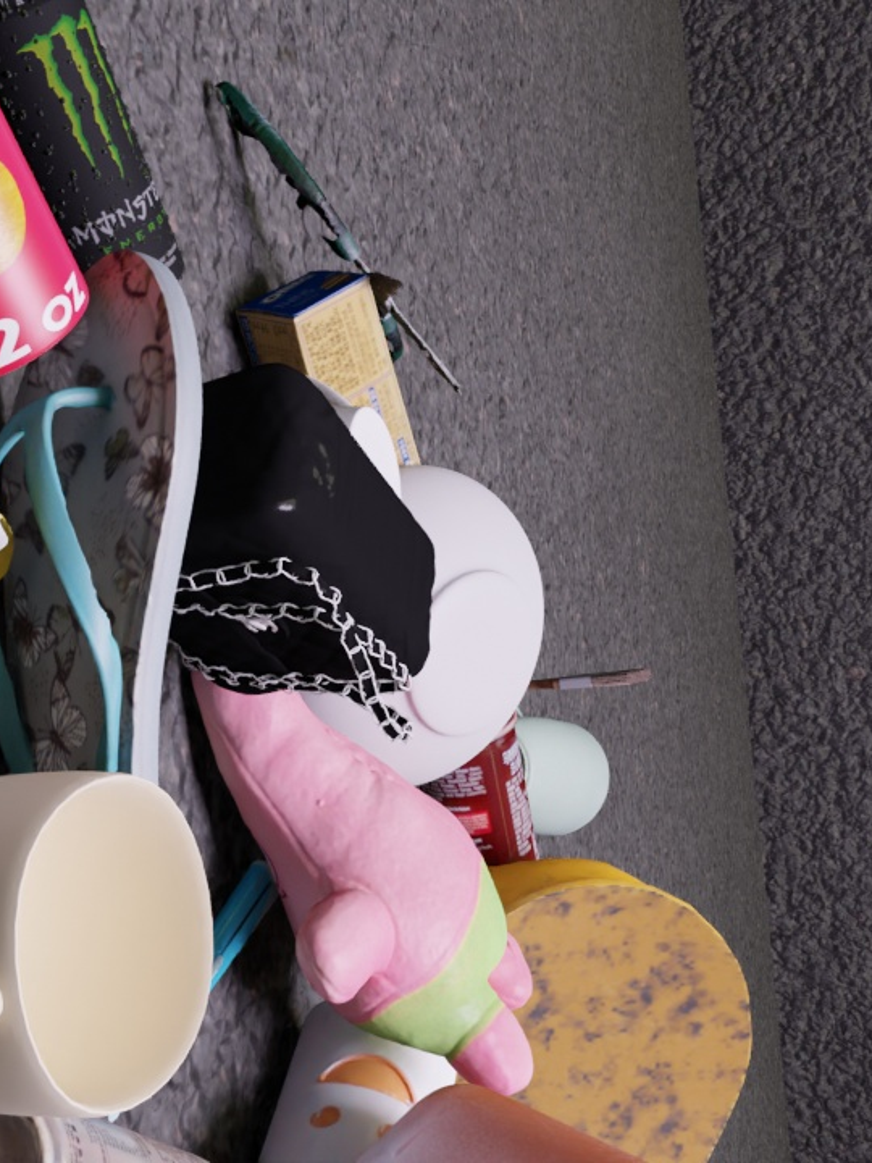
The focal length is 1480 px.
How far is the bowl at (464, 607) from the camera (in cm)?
77.5
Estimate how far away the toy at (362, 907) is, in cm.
68.9
